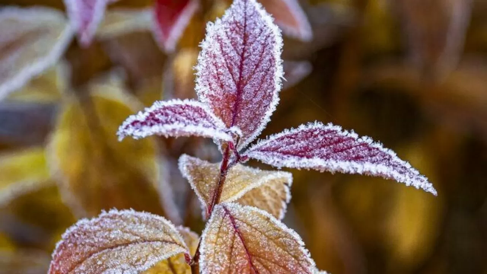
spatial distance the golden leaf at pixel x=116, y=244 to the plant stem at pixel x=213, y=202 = 3.0 cm.
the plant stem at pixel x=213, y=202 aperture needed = 0.2 cm.
